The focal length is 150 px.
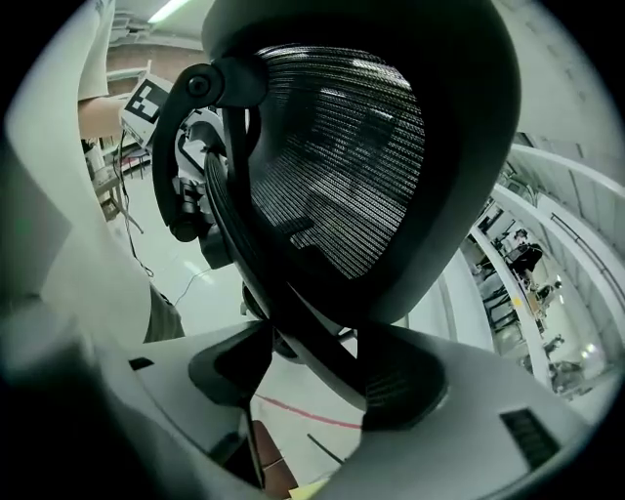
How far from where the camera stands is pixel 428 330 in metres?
1.110
